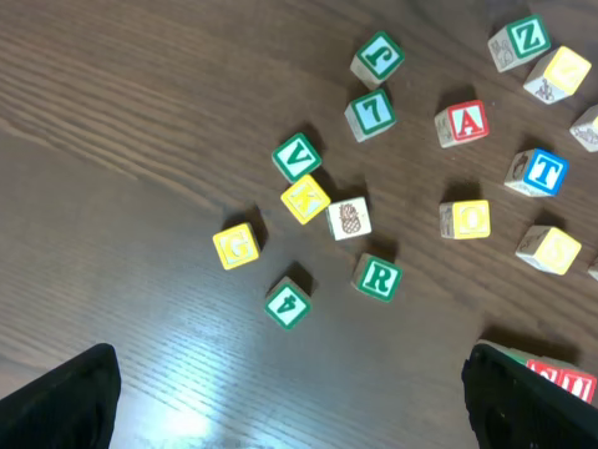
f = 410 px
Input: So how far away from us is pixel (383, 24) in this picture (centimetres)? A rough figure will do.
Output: The camera depth at pixel (383, 24) is 36 centimetres.
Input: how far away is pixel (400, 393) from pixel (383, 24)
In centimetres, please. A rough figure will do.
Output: Pixel (383, 24) and pixel (400, 393) sit about 33 centimetres from each other.
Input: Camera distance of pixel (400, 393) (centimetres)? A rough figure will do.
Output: Along the camera's viewing axis, pixel (400, 393) is 36 centimetres out.
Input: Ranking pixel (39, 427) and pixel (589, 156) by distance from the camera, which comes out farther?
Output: Between pixel (39, 427) and pixel (589, 156), the greater distance from the camera belongs to pixel (589, 156).
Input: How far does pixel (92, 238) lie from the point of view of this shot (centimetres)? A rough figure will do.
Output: Pixel (92, 238) has a depth from the camera of 35 centimetres.
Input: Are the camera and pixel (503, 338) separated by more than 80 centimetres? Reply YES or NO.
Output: NO
